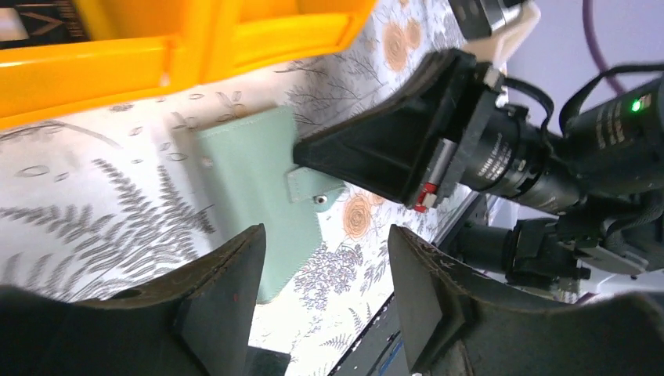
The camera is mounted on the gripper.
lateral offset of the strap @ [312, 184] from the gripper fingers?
left 1.3 cm

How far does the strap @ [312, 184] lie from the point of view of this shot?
approximately 23.3 cm

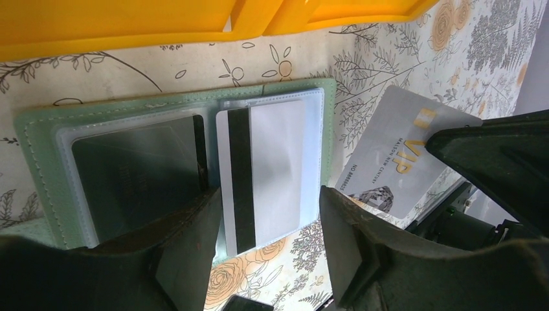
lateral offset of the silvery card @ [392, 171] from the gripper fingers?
right 7.7 cm

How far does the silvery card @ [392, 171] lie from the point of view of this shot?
approximately 18.0 cm

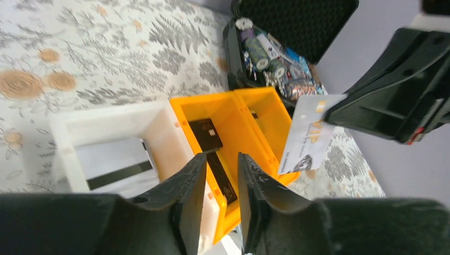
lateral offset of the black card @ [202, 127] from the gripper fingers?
left 3.6 cm

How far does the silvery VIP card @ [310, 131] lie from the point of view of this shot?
approximately 21.3 cm

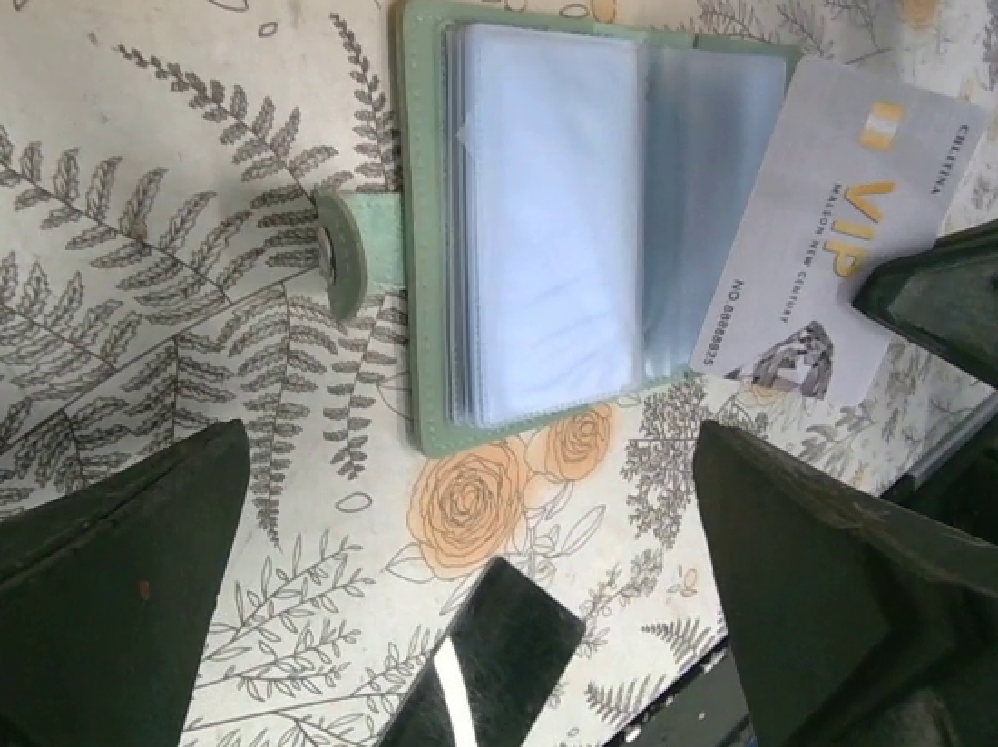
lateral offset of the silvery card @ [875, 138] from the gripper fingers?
right 10.1 cm

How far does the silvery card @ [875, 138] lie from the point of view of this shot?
approximately 19.6 cm

